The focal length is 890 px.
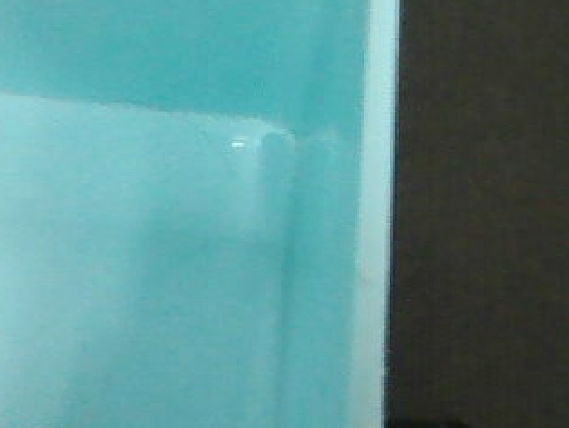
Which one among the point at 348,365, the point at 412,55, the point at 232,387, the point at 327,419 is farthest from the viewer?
the point at 412,55

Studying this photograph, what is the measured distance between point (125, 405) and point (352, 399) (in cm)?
12.0

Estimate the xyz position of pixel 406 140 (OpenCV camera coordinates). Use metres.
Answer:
(0.035, -0.021, 0.266)

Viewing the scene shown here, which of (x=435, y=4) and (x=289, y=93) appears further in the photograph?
(x=435, y=4)

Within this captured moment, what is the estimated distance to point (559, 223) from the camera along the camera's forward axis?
27.1 centimetres

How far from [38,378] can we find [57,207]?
0.04 meters

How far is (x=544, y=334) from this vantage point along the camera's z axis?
0.842 ft

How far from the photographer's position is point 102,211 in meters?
0.22

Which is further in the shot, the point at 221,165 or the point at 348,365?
the point at 221,165

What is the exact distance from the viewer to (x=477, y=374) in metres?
0.25

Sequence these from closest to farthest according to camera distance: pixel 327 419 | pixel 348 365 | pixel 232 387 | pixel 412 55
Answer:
pixel 348 365 < pixel 327 419 < pixel 232 387 < pixel 412 55

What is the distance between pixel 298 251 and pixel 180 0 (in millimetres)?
64

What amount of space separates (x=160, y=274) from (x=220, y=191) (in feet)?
0.09

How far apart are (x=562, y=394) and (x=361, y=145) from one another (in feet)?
0.53

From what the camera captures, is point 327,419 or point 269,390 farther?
point 269,390

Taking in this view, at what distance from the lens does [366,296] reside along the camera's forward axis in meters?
0.11

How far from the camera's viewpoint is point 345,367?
10.8cm

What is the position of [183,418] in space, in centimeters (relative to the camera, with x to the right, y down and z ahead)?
(-2.3, 4.8, 21.0)

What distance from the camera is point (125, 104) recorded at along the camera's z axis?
0.766 feet

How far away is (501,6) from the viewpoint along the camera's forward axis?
300 millimetres

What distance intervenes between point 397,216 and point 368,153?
14.2 cm

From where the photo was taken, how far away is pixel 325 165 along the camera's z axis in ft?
0.61

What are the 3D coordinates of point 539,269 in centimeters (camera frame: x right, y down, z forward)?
(7.2, 1.6, 26.4)
